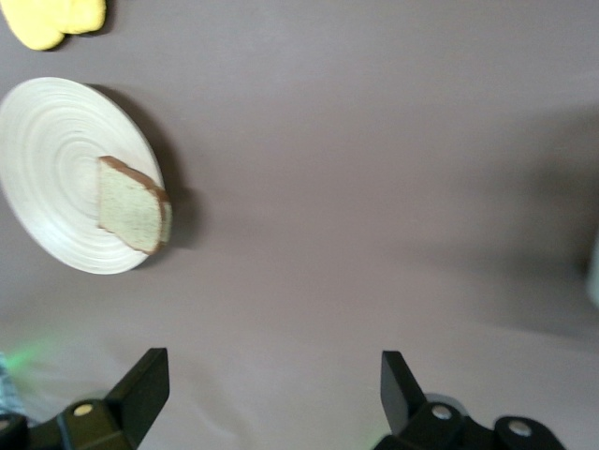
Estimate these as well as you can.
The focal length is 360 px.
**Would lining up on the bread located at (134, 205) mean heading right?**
no

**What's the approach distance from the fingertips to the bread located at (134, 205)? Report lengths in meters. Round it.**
Approximately 0.35 m.

